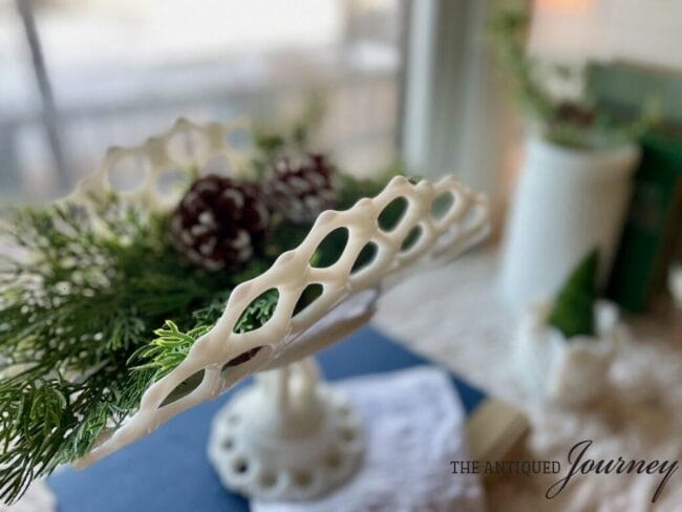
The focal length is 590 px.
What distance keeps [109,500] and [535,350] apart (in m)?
0.48

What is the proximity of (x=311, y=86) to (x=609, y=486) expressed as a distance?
0.62m

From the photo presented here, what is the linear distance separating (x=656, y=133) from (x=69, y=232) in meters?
0.75

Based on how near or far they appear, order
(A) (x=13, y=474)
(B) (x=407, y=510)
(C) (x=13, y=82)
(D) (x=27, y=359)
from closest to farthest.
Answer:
(A) (x=13, y=474) → (D) (x=27, y=359) → (B) (x=407, y=510) → (C) (x=13, y=82)

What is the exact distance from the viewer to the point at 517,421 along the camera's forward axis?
59cm

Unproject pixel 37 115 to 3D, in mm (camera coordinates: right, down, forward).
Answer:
(-339, -156, 662)

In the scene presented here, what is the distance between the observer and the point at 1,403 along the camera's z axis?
310 millimetres

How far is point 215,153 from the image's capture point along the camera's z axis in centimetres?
51

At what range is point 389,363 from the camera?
71 cm

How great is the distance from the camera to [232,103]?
0.80 m

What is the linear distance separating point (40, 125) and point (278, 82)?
309 millimetres

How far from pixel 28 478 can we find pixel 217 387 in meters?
0.11

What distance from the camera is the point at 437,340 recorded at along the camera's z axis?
0.83 meters

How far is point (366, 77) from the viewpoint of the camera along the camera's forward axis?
910mm

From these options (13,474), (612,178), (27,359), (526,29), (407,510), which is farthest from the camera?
(526,29)

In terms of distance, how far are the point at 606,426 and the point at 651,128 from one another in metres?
0.41

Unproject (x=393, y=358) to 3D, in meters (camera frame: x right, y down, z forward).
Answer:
(0.06, 0.12, 0.72)

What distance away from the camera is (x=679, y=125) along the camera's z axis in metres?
0.81

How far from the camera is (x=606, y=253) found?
83 cm

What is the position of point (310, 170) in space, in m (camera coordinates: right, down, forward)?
(-0.02, -0.06, 0.44)

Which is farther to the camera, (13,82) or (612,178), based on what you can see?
(612,178)

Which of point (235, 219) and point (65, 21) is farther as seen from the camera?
point (65, 21)

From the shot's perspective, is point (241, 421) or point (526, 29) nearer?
point (241, 421)
